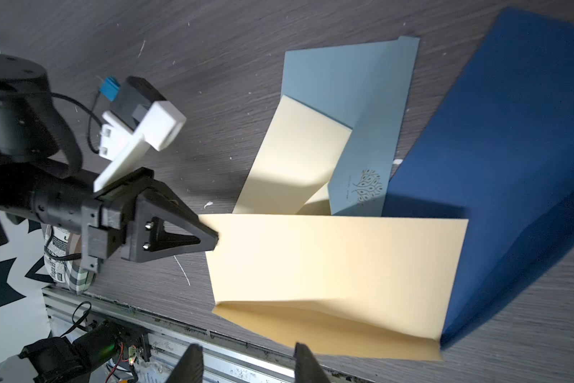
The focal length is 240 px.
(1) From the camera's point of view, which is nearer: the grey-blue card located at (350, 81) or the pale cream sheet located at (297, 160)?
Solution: grey-blue card
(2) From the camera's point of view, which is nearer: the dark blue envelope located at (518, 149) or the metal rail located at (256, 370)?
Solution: dark blue envelope
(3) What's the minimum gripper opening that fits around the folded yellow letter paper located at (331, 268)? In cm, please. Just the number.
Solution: 11
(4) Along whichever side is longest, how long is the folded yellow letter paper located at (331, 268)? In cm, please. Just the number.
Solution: 22
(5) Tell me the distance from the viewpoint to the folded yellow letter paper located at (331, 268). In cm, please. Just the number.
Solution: 21
